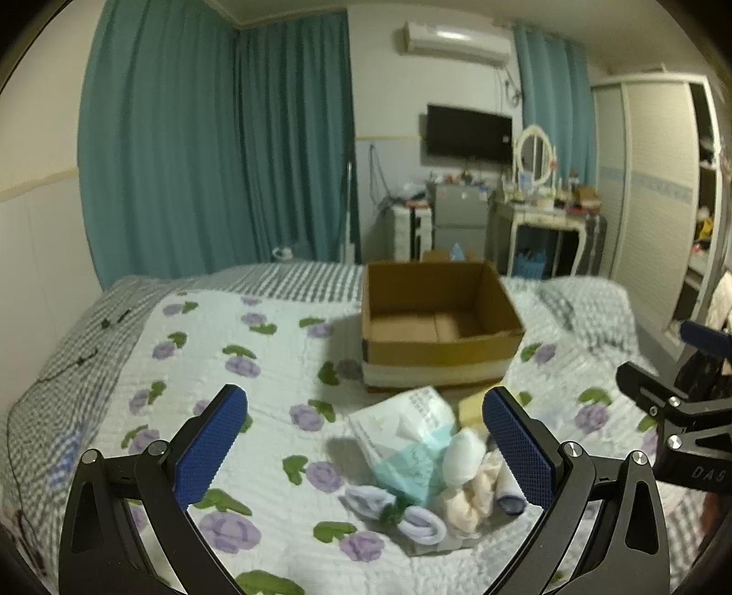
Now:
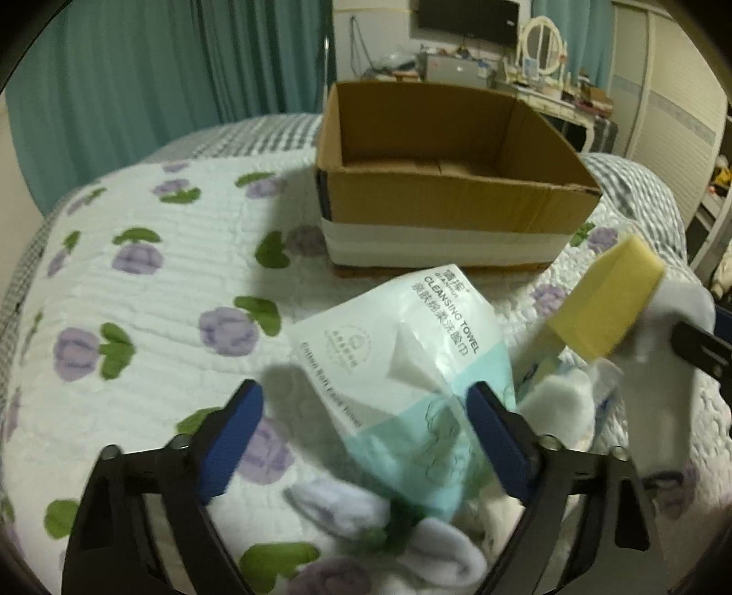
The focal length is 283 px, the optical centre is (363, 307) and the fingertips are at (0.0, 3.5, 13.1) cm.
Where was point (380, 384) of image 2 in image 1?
[392, 438]
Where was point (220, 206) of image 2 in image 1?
[291, 339]
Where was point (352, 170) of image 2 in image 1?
[379, 336]
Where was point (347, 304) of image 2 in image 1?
[373, 406]
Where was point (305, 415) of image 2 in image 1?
[351, 461]
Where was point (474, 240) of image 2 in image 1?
[445, 371]
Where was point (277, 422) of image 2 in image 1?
[335, 465]
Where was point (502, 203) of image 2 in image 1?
[457, 352]
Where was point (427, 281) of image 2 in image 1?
[415, 394]
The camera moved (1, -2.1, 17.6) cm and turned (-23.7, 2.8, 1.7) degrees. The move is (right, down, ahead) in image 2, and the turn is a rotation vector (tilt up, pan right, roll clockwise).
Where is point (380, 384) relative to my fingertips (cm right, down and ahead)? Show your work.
Match in image 1: (392, 438)
Lens distortion: too large to triangulate
Depth by eye ≈ 12.6 cm
Right of the camera = (x - centre x) * depth / focal length = (380 - 363) * 12.6 / 283 = 0.8 cm
Down from the camera = (y - centre y) * depth / focal length = (384 - 307) * 12.6 / 283 = 3.4 cm
From the fingertips = (right, down, depth) - fingertips = (0.8, 3.4, 12.6) - (0.0, 3.5, 13.1) = (0.8, -0.1, -0.5) cm
Between the fingers? yes
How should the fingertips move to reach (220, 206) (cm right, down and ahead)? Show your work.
Match in image 1: (291, 339)
Lens distortion: too large to triangulate
Depth by eye ≈ 26.1 cm
Right of the camera ≈ -15.3 cm
Down from the camera ≈ -10.9 cm
From the fingertips = (right, down, depth) - fingertips = (-15.3, -10.9, 26.1) - (0.0, 3.5, 13.1) = (-15.3, -14.4, 13.0) cm
Between the fingers? no
